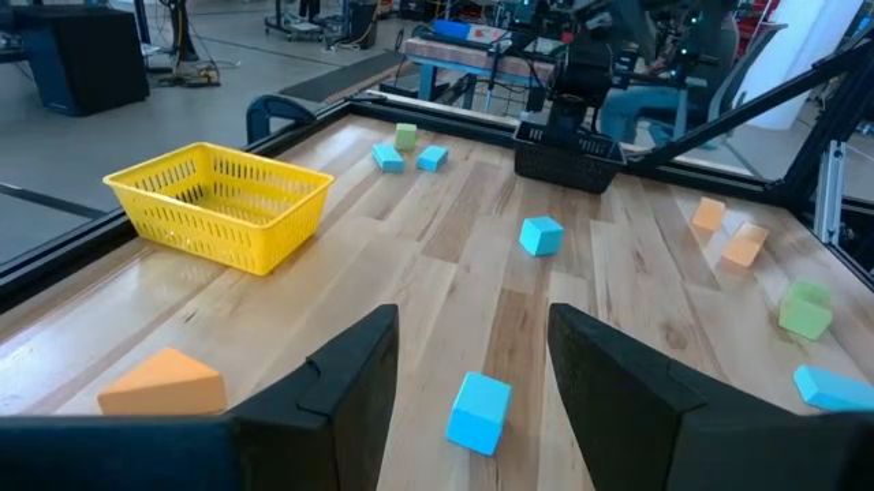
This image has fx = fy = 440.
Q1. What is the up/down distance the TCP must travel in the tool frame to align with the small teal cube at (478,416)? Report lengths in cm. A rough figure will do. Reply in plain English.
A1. Shift 12 centimetres down to line up.

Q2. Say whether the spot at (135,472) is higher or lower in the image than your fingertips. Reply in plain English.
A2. In the image, the spot at (135,472) appears lower than the fingertips.

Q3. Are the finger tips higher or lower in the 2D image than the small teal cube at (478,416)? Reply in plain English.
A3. In the 2D image, the finger tips appear higher than the small teal cube at (478,416).

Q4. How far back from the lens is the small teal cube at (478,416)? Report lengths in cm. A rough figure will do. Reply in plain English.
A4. It's 25 centimetres away.

